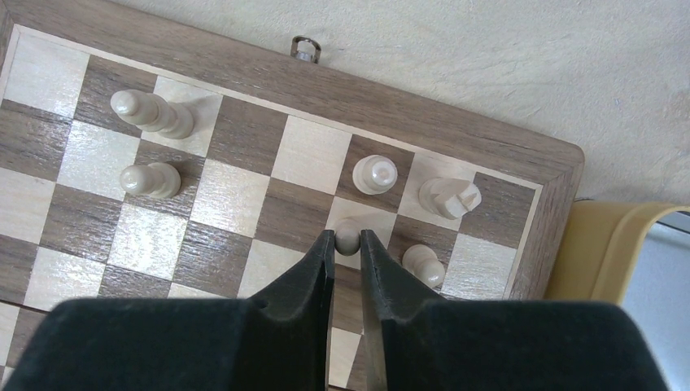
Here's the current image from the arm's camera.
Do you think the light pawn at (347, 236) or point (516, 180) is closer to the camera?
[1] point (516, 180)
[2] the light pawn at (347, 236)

2

